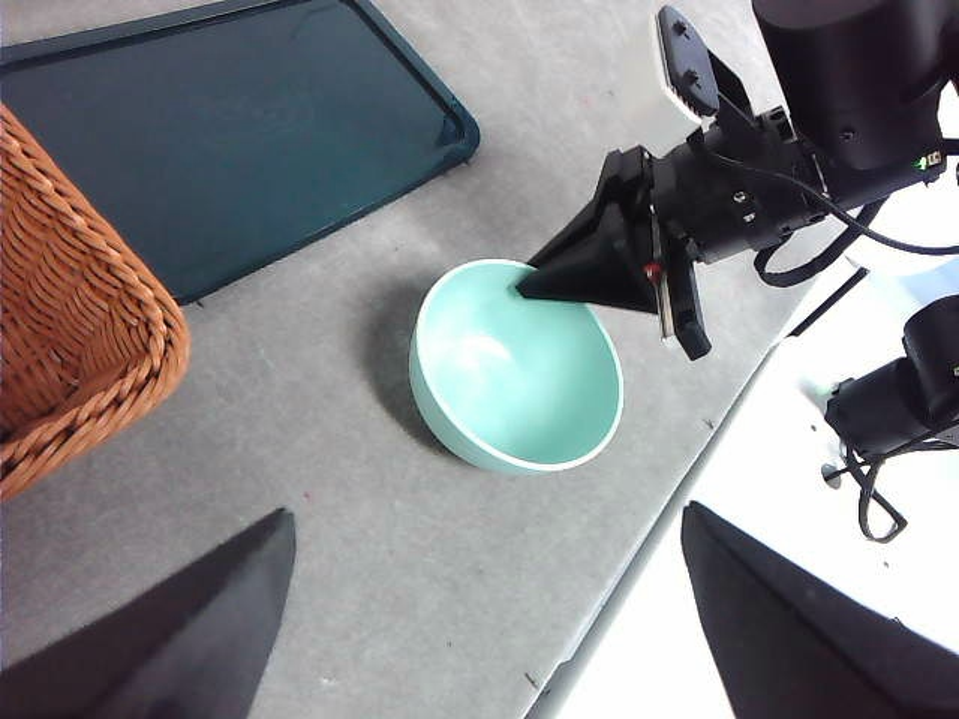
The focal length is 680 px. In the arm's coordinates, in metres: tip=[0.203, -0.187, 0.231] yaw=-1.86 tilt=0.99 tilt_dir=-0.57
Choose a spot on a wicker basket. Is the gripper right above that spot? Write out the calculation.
Wicker basket: pixel (95, 340)
Where the gripper would land: (298, 686)
Error right in the image ≈ -0.107 m
Error up in the image ≈ 0.117 m
Image right, in the arm's axes = (cos(yaw), sin(yaw)) = (cos(-1.86), sin(-1.86)) = (-0.285, -0.958)
Image up, in the arm's axes = (-sin(yaw), cos(yaw)) = (0.958, -0.285)
Move = error right × image right + error up × image up = -0.107 × (-0.285, -0.958) + 0.117 × (0.958, -0.285) = (0.143, 0.069) m
Goal = tip + move = (0.203, -0.187) + (0.143, 0.069) = (0.346, -0.118) m
Distance to move = √(0.143² + 0.069²) = 0.159 m
Lined up (within 0.02 m)? 0.159 ≥ 0.02, so no
